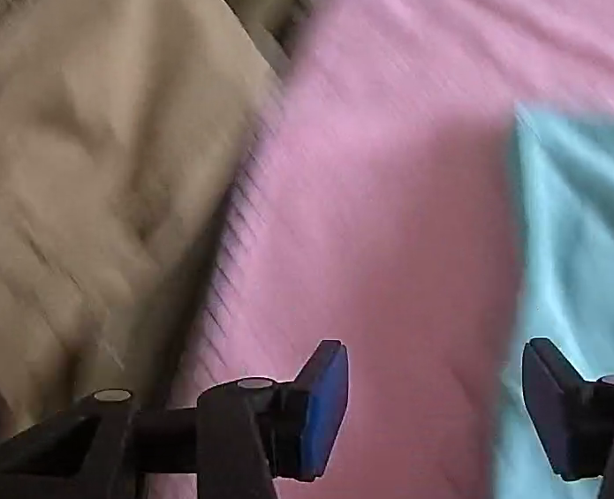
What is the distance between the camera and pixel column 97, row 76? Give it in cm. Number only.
23
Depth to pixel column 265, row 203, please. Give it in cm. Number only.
27
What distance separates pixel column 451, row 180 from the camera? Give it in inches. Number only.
10
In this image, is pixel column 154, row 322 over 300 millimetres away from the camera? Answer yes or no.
No
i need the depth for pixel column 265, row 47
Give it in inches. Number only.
13
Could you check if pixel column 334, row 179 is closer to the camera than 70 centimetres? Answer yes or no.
Yes
